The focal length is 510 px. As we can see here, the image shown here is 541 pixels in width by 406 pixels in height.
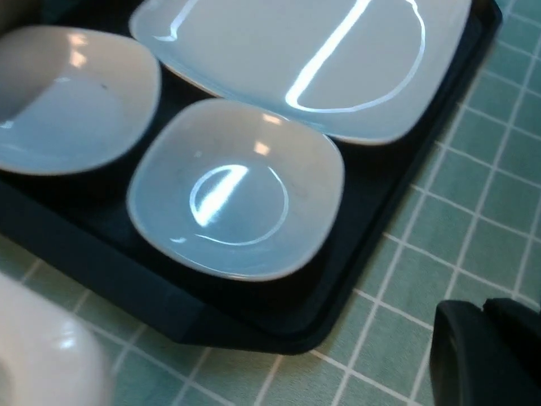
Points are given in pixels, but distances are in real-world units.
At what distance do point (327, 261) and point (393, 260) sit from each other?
47 millimetres

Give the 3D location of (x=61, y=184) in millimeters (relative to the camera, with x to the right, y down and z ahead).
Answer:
(-138, -12, 340)

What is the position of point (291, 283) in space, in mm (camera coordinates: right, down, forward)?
(13, 52, 323)

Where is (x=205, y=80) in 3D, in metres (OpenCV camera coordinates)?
(-0.049, -0.092, 0.387)

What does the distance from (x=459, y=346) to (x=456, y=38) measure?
1.279 feet

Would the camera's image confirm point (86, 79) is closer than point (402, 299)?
No

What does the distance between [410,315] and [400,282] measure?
0.023 m

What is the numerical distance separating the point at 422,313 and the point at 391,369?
44mm

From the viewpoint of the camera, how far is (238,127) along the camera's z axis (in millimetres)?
358

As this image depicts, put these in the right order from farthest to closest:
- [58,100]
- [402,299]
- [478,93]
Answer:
[478,93], [58,100], [402,299]

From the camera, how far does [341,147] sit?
0.383 metres

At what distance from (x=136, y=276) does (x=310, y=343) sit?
0.108 metres

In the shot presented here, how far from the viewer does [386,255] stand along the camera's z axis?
34.6 centimetres

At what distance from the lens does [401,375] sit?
304mm

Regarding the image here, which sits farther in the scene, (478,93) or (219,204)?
(478,93)

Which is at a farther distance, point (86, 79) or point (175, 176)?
point (86, 79)

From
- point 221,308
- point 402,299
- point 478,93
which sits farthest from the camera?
point 478,93

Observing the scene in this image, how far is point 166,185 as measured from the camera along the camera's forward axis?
0.332 m

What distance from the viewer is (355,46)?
438 mm

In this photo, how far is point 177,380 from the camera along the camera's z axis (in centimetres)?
29.1

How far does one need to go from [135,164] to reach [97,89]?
0.073 m

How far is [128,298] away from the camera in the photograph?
28.4 cm

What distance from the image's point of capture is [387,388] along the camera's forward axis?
29.9 centimetres
